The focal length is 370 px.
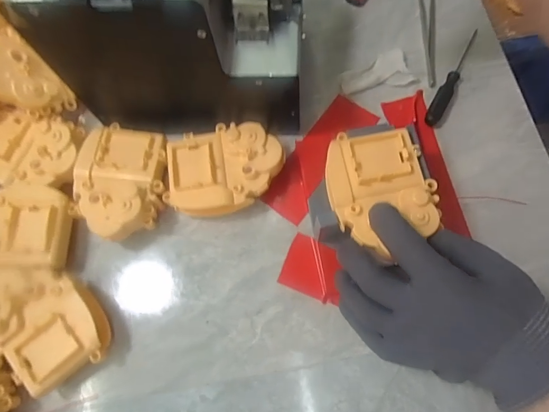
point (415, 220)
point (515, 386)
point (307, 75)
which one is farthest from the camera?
point (307, 75)

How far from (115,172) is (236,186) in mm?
107

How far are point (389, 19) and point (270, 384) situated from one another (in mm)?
368

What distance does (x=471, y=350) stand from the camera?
199mm

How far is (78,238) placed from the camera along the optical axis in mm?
332

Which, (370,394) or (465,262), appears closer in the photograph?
(465,262)

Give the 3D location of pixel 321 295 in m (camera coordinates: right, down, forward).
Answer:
(0.038, 0.073, 0.295)

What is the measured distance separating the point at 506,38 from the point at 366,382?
41.8 cm

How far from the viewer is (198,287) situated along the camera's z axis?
1.015 feet

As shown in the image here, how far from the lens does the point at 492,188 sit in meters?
0.317

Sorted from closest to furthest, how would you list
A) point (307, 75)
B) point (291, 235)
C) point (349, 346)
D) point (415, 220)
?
point (415, 220), point (349, 346), point (291, 235), point (307, 75)

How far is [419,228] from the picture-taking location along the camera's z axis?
249mm

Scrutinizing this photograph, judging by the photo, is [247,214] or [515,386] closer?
[515,386]

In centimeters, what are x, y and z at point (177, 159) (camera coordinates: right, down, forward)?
(-8.2, -3.8, 31.7)

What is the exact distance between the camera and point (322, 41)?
38.6 centimetres

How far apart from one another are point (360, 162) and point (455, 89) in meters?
0.158

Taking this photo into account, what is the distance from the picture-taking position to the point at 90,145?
32.9cm

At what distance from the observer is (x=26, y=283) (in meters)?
0.294

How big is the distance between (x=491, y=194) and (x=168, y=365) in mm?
307

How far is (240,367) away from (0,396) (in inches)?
6.94

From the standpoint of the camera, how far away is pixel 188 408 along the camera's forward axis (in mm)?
279

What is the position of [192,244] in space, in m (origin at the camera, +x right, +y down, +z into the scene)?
(-0.072, 0.034, 0.324)

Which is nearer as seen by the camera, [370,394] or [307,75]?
[370,394]
